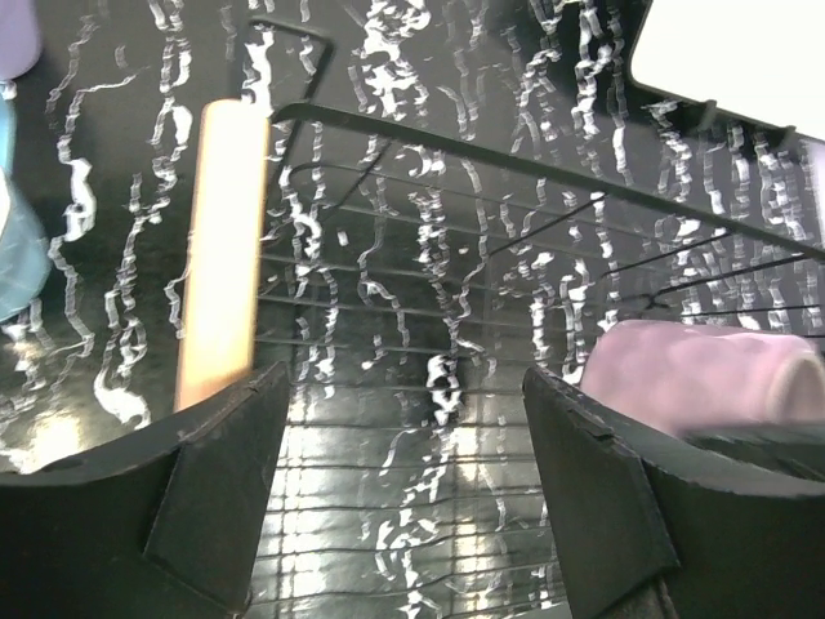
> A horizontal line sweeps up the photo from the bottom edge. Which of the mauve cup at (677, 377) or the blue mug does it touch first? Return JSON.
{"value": "the mauve cup"}
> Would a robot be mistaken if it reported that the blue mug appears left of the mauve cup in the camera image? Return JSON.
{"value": "no"}
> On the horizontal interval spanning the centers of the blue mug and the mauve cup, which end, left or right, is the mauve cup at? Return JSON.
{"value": "right"}
